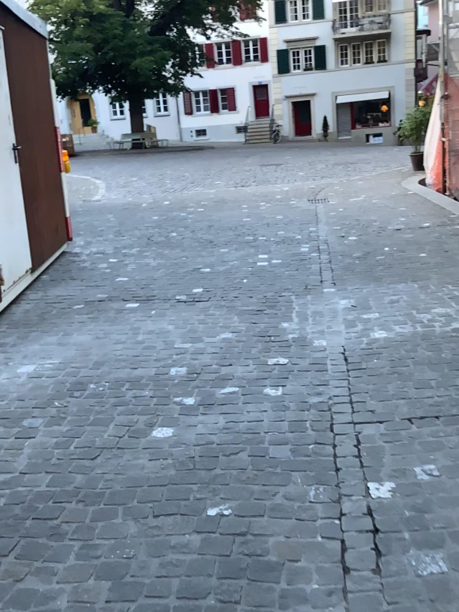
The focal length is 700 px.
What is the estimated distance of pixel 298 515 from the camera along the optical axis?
7.79 ft

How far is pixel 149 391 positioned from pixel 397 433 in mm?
1296

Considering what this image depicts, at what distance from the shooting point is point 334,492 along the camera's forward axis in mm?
2506

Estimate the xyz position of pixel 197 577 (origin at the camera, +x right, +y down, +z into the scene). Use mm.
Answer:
(-93, 803, 2087)

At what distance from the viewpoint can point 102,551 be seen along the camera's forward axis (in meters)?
2.24

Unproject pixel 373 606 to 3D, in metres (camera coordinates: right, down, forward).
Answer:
(0.39, 0.82, 1.91)

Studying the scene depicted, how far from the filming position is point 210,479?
2.66 meters

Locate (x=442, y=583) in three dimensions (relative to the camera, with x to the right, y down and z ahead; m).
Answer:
(0.60, 0.78, 1.96)

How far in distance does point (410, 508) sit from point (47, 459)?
57.2 inches

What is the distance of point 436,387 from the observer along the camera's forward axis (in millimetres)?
3320

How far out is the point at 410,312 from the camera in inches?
178

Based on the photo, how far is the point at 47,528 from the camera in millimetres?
2389

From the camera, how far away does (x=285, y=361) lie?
3878mm

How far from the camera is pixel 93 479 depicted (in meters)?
2.70
